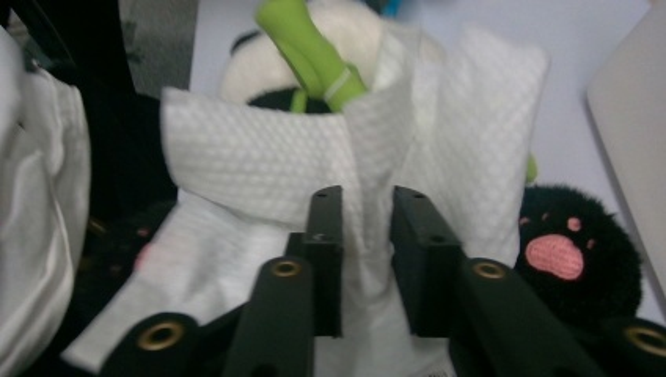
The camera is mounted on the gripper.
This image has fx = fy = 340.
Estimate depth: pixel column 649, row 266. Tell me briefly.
The depth of pixel column 649, row 266 is 0.222 metres.
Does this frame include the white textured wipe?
yes
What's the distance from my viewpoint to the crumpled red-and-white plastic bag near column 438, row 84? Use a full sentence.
I don't see the crumpled red-and-white plastic bag anywhere in the frame.
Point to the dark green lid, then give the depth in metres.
I can't answer that: there isn't a dark green lid in the photo.
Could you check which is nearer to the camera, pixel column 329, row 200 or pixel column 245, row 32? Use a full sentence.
Pixel column 329, row 200 and pixel column 245, row 32 differ in depth, and the closer of them is pixel column 329, row 200.
